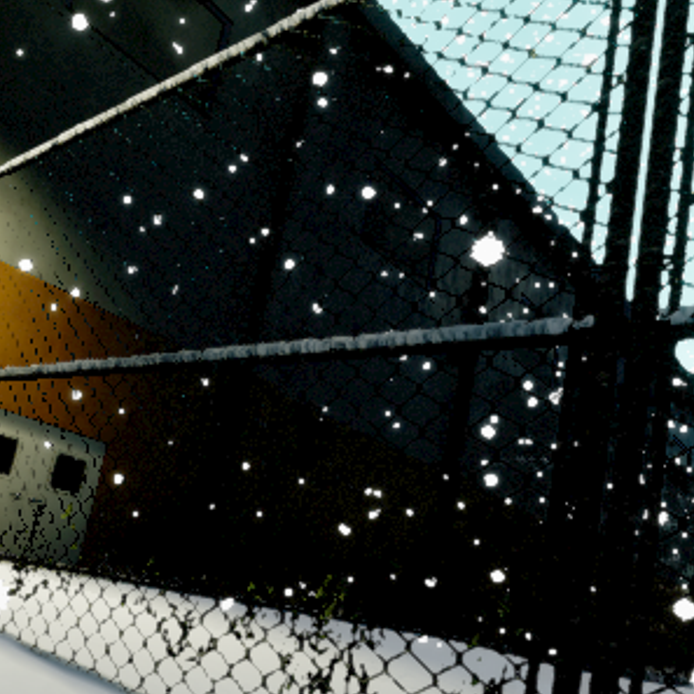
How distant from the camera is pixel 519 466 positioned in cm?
2941

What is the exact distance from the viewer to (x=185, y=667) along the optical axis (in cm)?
365

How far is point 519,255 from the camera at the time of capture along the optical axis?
29992 millimetres

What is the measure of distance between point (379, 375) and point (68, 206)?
1089 centimetres

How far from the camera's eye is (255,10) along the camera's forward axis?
18660 mm

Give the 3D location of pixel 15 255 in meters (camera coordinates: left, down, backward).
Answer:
(6.06, -1.64, -12.94)

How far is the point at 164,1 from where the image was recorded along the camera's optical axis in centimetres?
1645

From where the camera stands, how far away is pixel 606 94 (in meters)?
2.39

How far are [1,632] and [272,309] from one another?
1471cm

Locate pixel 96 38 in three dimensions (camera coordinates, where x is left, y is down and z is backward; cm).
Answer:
(504, -605, -1476)

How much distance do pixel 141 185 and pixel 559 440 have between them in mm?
14681

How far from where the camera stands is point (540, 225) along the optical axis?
2958cm

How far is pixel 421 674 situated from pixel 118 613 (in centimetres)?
422

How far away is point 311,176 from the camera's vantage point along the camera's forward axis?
19.3m

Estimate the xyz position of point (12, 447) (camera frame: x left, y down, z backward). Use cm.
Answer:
(615, 186, -1277)

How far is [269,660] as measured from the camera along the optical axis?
492 centimetres
